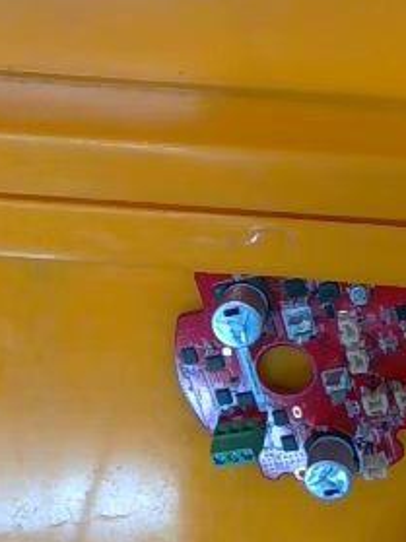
1. Which is farther out, pixel (381,401) or pixel (148,498)?
pixel (148,498)
2. At what distance from the camera does pixel (338,154) appear in millimeters? A rough figure will do. Just the number.
176
3. Who's closer to the camera, pixel (133,335) or pixel (185,14)?
pixel (185,14)
4. Checking: how far is pixel (405,408) from my camera right now in millimeters? A rough figure will do. Just the number.
251
5. Give the depth of pixel (72,527) relative to the camera. Measure in millimeters. A rough figure will do. Just the number.
295
6. Please give distance of pixel (148,498) from pixel (405,408). Measure in millimeters. A rough figure will do. Just the number.
102
